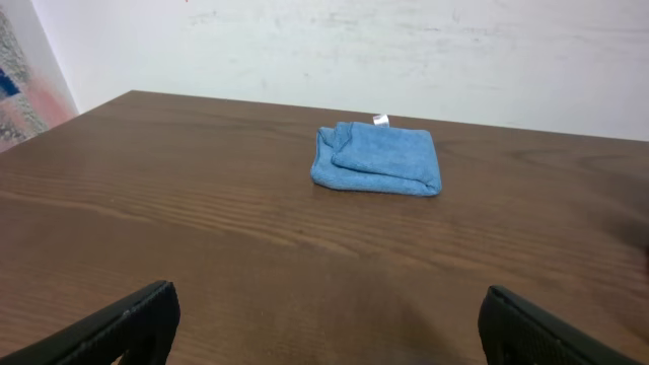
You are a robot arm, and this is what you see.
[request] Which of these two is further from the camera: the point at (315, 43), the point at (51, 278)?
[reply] point at (315, 43)
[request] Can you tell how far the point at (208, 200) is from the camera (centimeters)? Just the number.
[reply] 38.8
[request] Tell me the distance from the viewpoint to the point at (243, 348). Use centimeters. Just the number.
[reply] 24.1
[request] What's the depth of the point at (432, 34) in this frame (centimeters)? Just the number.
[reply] 54.5
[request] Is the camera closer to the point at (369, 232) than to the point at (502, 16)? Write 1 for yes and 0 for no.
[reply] 1
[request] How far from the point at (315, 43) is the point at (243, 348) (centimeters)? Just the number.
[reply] 51.4
